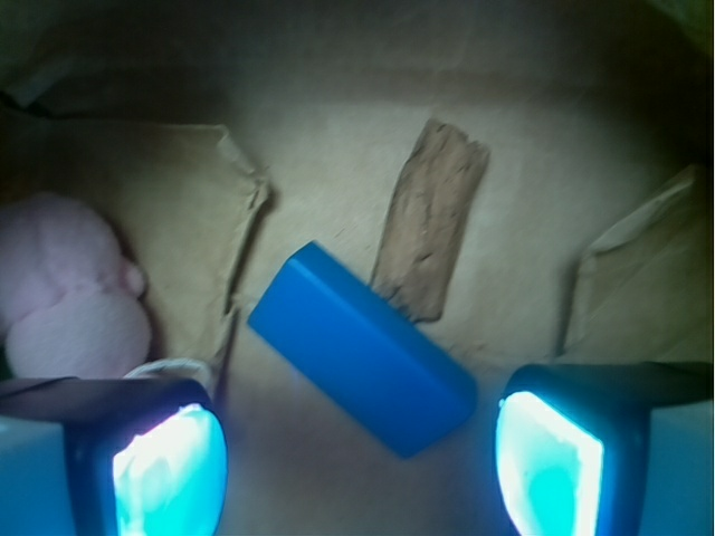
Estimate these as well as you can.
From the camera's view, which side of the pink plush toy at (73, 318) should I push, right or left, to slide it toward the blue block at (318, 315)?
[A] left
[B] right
A
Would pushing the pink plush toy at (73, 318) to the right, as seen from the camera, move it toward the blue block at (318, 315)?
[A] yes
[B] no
A
